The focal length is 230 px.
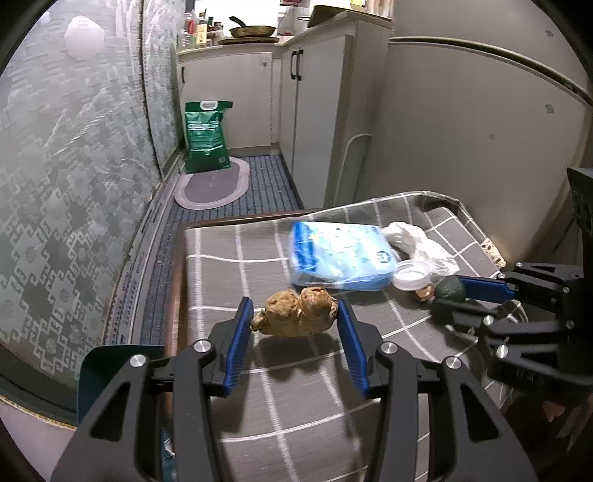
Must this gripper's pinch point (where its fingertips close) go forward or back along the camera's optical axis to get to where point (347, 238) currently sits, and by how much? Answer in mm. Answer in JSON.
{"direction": "forward", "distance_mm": 37}

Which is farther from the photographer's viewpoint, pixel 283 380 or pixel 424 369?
pixel 283 380

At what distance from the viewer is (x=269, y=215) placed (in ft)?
0.651

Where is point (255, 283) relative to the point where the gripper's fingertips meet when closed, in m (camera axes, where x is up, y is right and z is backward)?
(0.009, -0.027, -0.027)

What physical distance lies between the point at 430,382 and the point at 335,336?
76 millimetres

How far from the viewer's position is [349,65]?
14.33 inches

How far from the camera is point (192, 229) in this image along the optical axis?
0.170 m

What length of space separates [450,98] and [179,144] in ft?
4.713

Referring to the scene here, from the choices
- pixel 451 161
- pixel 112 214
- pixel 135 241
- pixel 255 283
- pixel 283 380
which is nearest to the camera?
pixel 283 380

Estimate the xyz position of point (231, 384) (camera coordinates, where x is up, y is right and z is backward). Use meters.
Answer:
(-0.047, -0.022, -0.065)

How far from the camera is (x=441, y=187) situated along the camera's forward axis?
276mm

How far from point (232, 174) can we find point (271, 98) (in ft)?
1.662

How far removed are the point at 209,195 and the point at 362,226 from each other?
988 millimetres

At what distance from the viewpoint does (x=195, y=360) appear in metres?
0.067

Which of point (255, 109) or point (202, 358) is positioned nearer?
point (202, 358)

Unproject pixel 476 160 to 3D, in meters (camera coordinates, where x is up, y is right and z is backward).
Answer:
(0.107, 0.227, -0.201)

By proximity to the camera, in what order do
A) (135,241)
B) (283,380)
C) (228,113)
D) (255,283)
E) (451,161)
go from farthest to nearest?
(228,113)
(135,241)
(451,161)
(255,283)
(283,380)

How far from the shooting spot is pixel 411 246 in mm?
172

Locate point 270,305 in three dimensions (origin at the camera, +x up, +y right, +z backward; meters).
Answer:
(-0.030, -0.012, -0.112)

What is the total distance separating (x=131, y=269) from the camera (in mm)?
565

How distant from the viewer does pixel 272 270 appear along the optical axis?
168mm

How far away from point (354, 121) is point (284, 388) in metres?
0.523

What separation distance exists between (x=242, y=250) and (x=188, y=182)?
111.4cm

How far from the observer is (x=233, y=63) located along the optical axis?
0.910 m

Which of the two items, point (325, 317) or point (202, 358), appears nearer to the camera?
point (202, 358)

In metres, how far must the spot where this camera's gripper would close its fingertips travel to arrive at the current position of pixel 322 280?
0.031

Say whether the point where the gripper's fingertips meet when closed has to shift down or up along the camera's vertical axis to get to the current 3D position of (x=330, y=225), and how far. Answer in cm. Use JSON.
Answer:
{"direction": "up", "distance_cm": 5.0}
